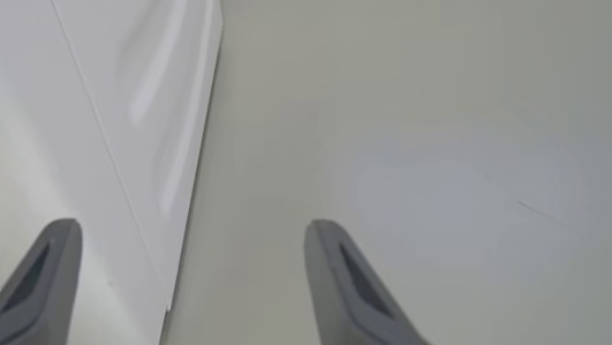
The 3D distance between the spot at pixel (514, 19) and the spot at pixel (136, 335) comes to 49 centimetres.
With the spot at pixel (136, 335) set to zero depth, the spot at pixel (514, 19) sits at 28 centimetres.
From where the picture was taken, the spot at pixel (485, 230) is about 46 centimetres away.
